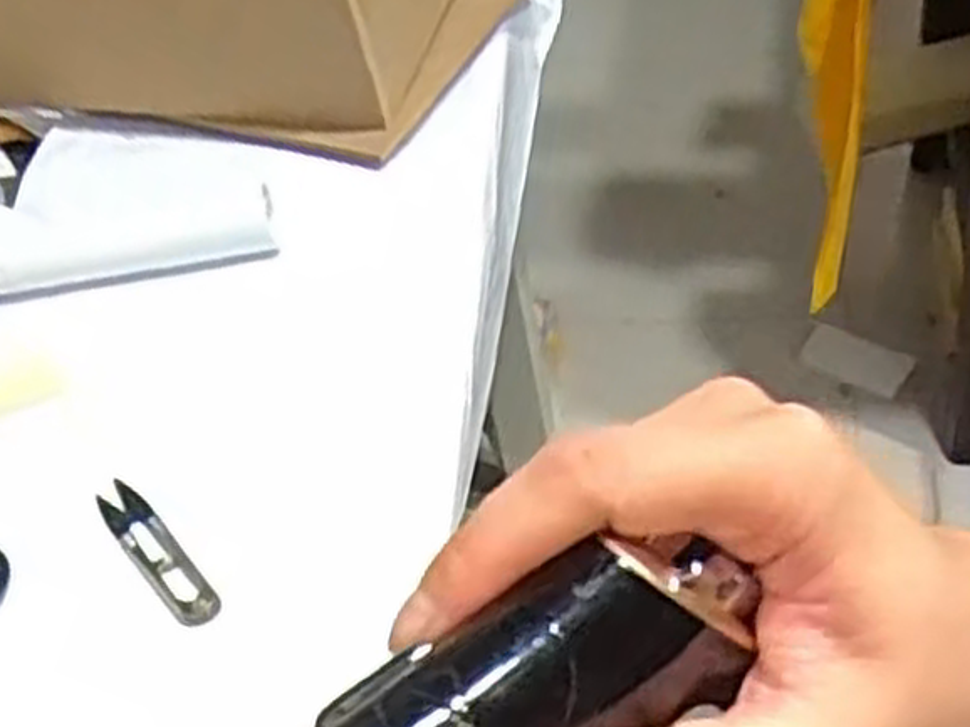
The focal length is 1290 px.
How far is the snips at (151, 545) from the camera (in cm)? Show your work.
Endpoints: (113, 484), (215, 618)
Real size ≈ 7.6 cm
Size in the image = √((215 - 113)² + (618 - 484)²) = 168 px
Depth = focal length × real size / size in the image = 1290 × 7.6 / 168 = 58.4 cm
